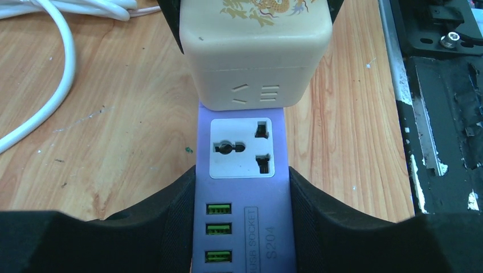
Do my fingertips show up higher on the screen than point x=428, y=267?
yes
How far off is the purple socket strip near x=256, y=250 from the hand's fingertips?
49 mm
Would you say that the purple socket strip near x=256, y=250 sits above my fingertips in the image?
no
